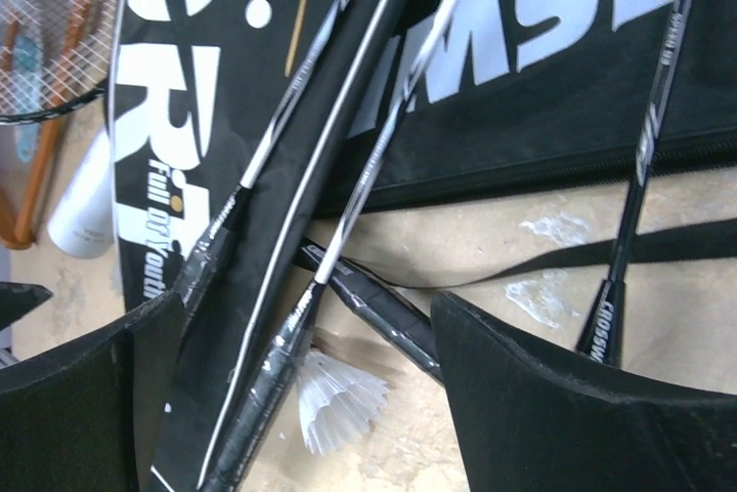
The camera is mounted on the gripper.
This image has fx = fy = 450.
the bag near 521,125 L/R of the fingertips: right
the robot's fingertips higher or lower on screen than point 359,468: higher
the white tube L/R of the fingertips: left
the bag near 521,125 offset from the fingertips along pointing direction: 4.4in
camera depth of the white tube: 16.7in
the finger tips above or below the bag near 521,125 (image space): below
